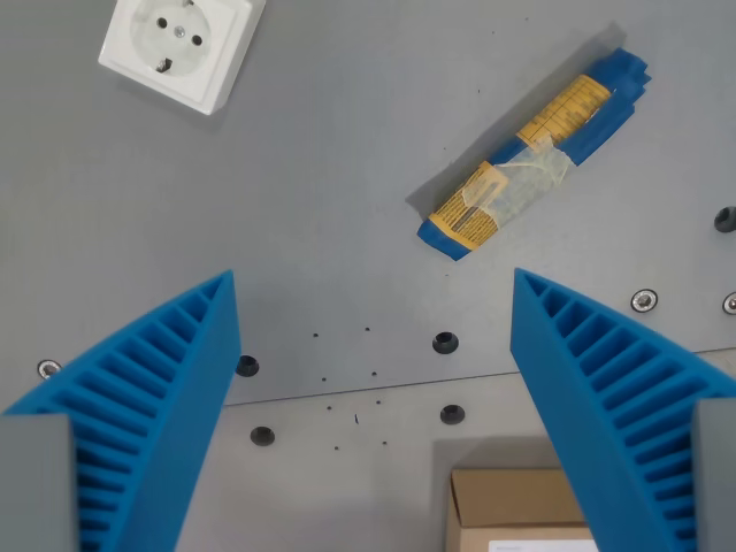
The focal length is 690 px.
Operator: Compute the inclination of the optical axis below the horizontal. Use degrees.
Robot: roughly 64°
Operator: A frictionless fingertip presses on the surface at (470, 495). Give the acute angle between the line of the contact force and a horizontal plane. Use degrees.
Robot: roughly 7°
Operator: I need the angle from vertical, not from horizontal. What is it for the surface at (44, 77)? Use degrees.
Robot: roughly 90°
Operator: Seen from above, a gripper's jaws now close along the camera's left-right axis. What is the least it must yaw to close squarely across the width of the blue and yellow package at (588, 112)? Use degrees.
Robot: roughly 46°
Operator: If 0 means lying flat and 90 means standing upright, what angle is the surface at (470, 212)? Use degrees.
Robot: roughly 11°
